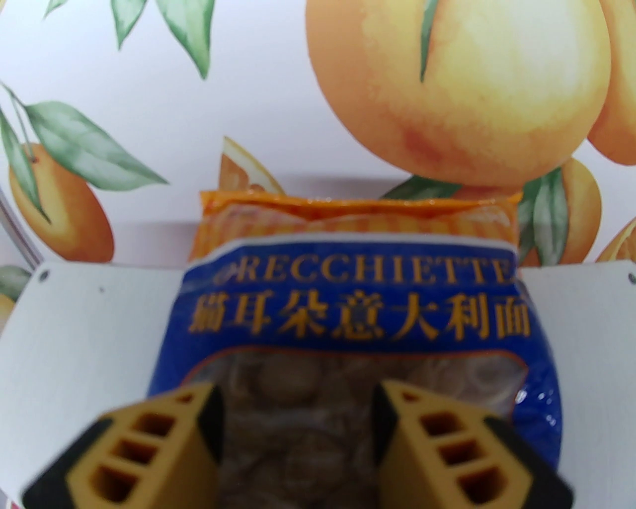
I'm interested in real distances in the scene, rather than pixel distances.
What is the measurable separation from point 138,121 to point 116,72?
6.4 cm

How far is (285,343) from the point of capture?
0.104 m

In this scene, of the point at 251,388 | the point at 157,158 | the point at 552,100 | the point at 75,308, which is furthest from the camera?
the point at 157,158

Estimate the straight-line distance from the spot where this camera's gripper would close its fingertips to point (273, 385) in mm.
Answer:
12

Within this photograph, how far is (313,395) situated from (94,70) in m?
0.374

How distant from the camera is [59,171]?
1.258ft

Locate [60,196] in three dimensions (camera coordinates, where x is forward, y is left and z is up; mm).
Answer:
(421, 379, 71)

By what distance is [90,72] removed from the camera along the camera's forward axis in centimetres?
27.4

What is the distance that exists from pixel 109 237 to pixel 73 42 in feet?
1.018

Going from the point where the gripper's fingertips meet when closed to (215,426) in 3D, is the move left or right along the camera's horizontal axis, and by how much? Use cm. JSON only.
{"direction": "left", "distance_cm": 2.6}

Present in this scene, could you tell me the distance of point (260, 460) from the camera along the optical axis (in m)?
0.082

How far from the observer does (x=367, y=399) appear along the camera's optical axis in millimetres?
90

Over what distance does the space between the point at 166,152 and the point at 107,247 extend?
0.246 metres

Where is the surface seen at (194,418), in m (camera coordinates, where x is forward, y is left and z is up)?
(0.067, 0.024, -0.042)

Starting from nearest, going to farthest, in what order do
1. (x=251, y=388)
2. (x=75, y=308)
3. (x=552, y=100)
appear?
(x=251, y=388) < (x=75, y=308) < (x=552, y=100)

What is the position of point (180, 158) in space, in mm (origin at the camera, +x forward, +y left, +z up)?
(344, 129, 91)

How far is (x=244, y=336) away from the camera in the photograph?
110 millimetres

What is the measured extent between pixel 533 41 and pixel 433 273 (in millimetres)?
254

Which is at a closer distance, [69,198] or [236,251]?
[236,251]

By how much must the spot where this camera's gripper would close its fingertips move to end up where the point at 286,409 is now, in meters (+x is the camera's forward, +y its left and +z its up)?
(0.001, 0.006, -0.002)

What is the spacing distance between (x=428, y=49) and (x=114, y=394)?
1.069ft

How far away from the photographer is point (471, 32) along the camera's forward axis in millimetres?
201

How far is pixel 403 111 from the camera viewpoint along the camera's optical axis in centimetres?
26.9

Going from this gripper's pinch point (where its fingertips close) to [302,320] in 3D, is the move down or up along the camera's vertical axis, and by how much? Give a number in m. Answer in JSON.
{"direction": "up", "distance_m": 0.023}

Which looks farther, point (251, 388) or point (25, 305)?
point (25, 305)

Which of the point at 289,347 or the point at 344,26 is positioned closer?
the point at 289,347

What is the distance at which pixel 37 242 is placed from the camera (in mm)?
531
